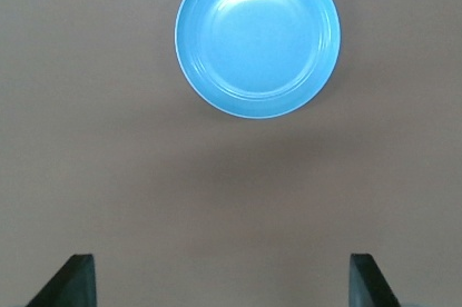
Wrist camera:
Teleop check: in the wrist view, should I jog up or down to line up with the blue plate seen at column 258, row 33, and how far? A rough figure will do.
Up: 4 inches
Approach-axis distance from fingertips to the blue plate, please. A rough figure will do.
Around 15 inches
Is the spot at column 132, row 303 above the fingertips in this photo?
No
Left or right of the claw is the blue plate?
Right
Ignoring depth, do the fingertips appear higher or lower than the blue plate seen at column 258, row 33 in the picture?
Lower
